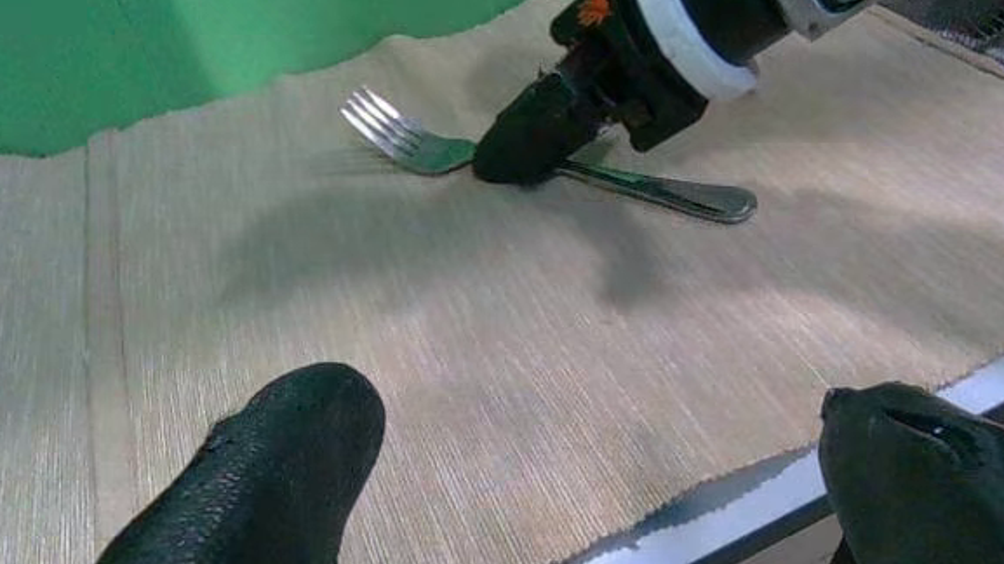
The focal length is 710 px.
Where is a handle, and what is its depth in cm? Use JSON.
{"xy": [716, 202], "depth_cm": 28.5}
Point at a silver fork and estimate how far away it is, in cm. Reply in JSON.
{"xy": [421, 150], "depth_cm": 32.8}
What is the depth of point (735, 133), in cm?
32.0
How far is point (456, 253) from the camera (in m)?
0.29
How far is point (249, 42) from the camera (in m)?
0.37
